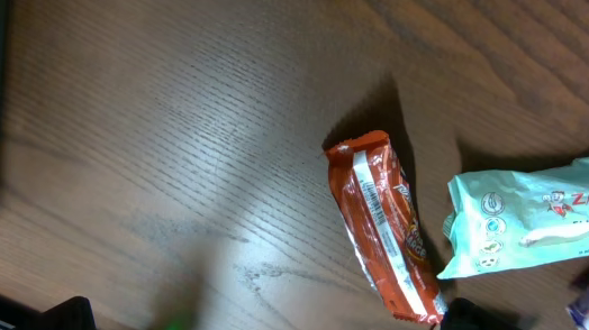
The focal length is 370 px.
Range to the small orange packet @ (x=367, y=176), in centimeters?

I'd estimate 23.2cm.

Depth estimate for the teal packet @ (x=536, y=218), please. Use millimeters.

It's about 214mm away.

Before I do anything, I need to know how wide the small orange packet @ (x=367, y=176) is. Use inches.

I'd put it at 1.8in.

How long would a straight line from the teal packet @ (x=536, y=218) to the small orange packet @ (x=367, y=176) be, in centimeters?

approx 10.1cm

